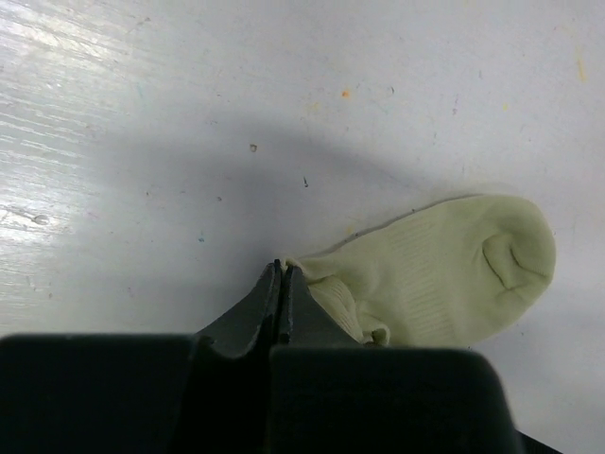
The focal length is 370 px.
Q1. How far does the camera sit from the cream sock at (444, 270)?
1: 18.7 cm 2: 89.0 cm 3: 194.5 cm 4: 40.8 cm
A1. 1

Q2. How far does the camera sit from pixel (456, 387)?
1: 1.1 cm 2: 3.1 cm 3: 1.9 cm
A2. 2

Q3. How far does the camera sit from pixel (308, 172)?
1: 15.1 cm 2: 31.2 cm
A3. 1

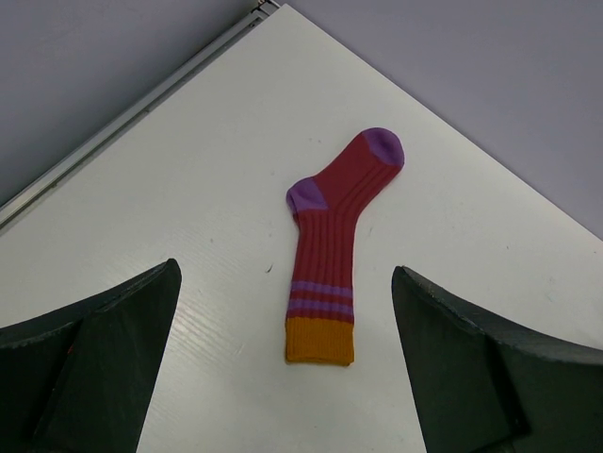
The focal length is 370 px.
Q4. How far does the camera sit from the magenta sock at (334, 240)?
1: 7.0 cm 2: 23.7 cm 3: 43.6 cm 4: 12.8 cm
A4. 3

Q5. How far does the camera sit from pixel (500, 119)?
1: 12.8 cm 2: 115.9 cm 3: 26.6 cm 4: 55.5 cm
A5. 4

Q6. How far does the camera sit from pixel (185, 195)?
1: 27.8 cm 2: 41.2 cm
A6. 2

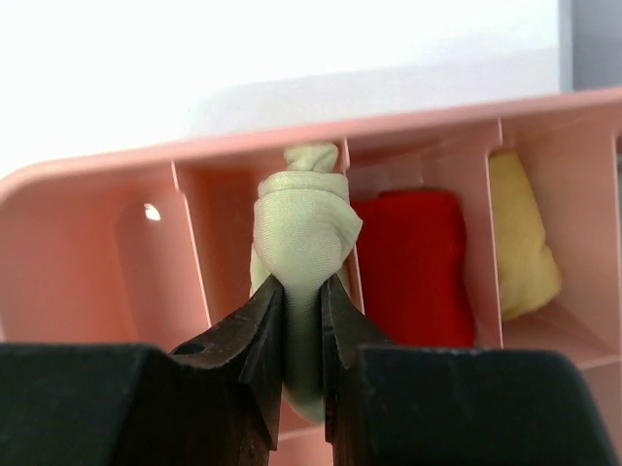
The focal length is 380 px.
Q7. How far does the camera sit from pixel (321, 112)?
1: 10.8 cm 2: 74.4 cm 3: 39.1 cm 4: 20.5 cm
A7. 4

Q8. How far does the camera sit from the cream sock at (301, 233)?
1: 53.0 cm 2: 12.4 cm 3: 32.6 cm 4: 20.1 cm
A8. 2

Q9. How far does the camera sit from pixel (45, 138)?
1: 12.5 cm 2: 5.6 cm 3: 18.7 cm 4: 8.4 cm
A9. 3

